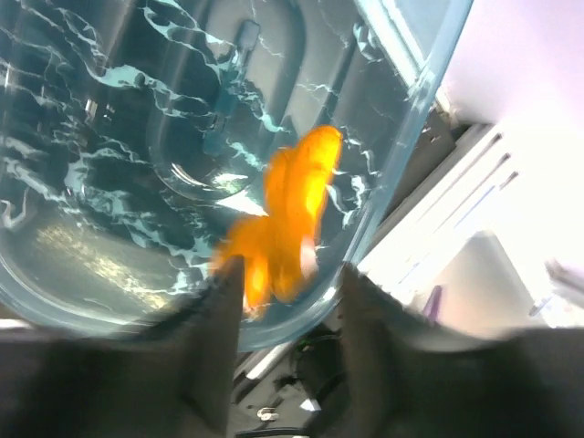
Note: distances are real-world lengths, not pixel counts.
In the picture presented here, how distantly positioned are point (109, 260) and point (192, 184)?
3.66 inches

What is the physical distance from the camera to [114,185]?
0.28 meters

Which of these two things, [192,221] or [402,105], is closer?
[192,221]

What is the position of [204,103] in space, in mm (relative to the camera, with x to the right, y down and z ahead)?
(-71, -93, 279)

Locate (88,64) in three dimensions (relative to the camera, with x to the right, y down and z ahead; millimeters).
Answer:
(-143, -110, 245)

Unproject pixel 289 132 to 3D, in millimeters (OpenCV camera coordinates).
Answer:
(-5, -78, 311)

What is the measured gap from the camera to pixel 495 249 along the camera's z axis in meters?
0.46

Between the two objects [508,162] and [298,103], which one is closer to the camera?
[298,103]

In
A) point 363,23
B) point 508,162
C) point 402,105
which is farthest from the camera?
point 508,162

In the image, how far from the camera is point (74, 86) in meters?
0.25

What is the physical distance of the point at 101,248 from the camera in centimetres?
28.9

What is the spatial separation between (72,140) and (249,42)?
15.0cm

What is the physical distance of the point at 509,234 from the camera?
0.46 m

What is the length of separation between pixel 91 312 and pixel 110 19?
0.752 feet

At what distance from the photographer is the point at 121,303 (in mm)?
310

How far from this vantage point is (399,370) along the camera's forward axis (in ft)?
0.22

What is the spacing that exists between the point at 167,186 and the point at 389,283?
26.2 cm

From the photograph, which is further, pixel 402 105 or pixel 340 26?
pixel 402 105

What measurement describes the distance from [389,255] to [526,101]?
0.660ft

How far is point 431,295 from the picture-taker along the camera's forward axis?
441 mm

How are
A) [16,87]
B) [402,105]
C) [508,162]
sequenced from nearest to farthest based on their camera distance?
[16,87] → [402,105] → [508,162]

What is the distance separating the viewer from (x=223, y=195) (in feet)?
1.01

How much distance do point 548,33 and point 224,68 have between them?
25.0cm
